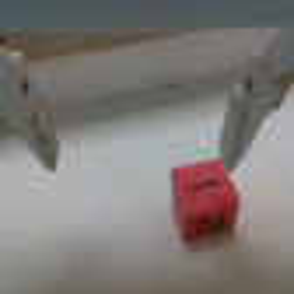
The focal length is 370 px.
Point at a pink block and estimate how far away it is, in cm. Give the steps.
Pixel: (201, 197)
Edge pixels: (196, 166), (212, 231)
Apparent size = sqrt((212 - 196)^2 + (231 - 166)^2) = 67 px
Real size: about 4.1 cm
Distance from the camera = focal length * real size / apparent size = 370 * 4.1 / 67 = 22.6 cm
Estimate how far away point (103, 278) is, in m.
0.227
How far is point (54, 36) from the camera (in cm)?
22.0
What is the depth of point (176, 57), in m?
0.302
